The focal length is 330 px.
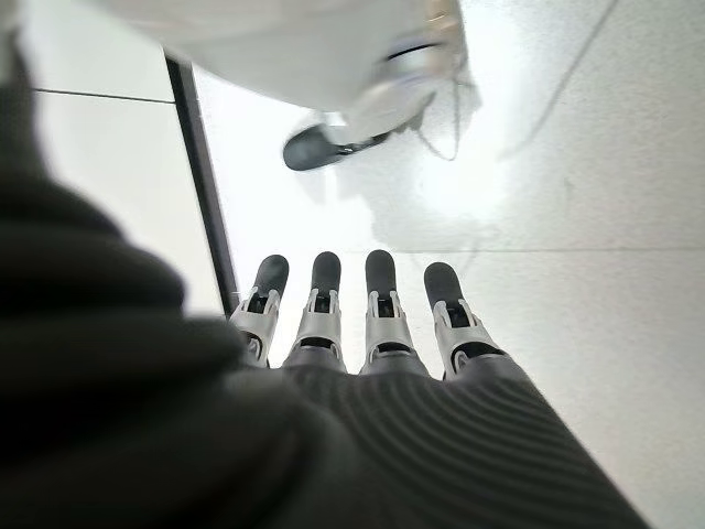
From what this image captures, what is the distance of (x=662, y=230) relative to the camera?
46.5 cm

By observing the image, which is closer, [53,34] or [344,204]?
[53,34]

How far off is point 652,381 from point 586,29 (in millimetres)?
558

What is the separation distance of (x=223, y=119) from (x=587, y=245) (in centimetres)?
64.7

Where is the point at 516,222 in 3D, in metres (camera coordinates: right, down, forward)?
(0.308, -0.072, 0.525)

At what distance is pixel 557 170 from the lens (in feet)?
1.586

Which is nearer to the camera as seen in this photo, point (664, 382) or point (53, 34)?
point (53, 34)

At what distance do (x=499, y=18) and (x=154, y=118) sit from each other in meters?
0.503

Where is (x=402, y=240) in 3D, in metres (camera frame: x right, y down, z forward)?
(0.142, -0.047, 0.591)

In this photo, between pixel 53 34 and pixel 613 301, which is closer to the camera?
pixel 53 34

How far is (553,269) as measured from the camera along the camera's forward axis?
0.532m

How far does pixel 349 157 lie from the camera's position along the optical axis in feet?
1.850

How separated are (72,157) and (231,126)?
0.289 m

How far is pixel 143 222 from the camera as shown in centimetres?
46.9

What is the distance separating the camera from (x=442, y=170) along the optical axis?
53.0cm

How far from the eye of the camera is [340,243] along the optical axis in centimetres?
62.6

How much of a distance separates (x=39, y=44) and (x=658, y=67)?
2.424 feet

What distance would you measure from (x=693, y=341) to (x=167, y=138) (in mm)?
878

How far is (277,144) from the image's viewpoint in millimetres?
594

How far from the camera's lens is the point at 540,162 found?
1.597 feet

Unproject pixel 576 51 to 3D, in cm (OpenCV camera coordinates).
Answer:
(33.5, -28.6, 42.9)
